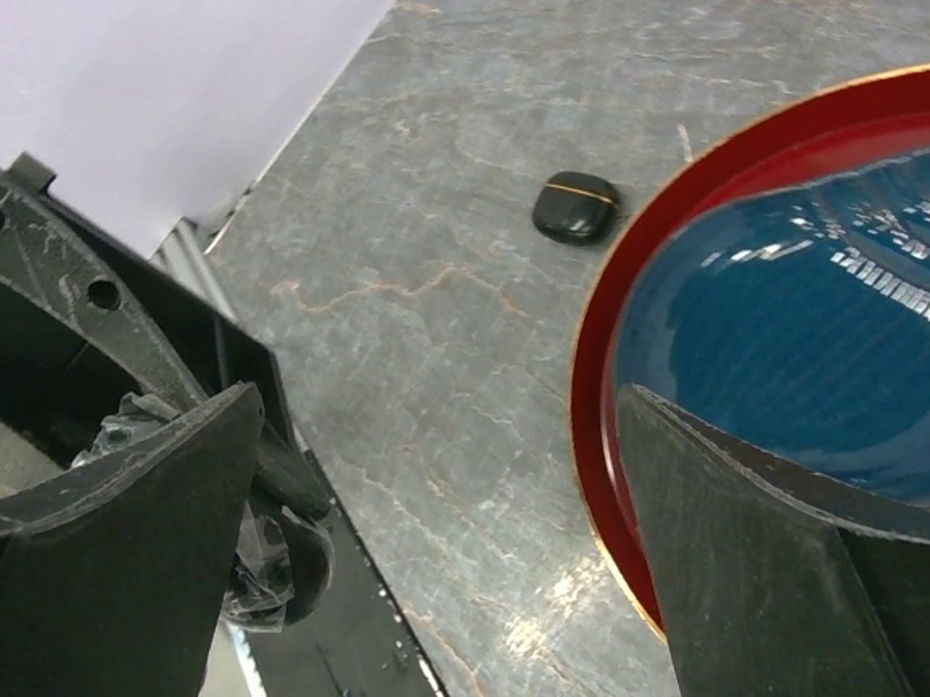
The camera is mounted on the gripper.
Prompt: How far do I need to slide sideways to line up with the blue shell-shaped dish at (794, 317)?
A. left 16.3 cm
B. right 16.3 cm
Response: B.

Prompt: fingertips to the blue shell-shaped dish, forward component along the gripper's axis only?
A. 18.2 cm
B. 10.2 cm
Response: B.

